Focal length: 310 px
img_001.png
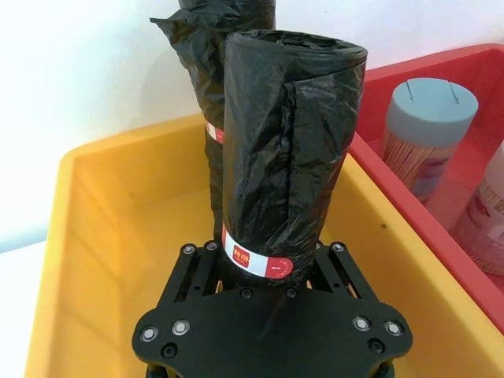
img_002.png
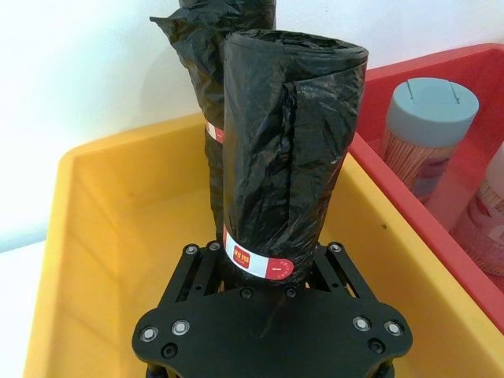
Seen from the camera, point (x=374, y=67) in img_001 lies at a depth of 0.256m.
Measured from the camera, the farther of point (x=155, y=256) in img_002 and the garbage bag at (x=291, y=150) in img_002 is point (x=155, y=256) in img_002.
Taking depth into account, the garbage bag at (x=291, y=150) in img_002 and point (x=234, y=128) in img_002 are 0.019m apart.
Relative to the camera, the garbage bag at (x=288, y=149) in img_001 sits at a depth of 0.091m.
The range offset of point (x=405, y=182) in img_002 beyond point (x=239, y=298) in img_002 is 0.115m.
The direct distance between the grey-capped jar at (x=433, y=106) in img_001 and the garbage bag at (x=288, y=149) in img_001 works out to 0.148m.
